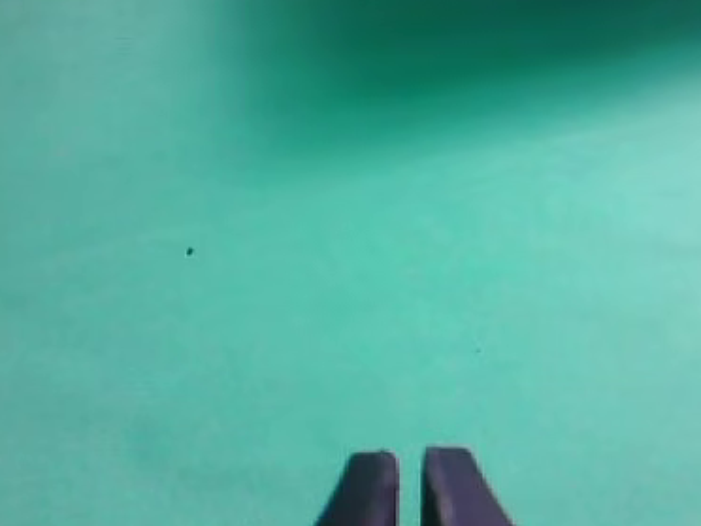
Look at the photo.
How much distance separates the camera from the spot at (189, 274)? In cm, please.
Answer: 37.4cm
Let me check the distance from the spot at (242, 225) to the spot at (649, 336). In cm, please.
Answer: 17.6cm
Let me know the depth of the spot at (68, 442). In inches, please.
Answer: 12.3in
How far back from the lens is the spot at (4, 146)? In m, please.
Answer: 0.480m
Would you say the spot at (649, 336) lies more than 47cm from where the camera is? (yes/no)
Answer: no
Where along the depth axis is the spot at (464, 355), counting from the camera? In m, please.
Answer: 0.312m
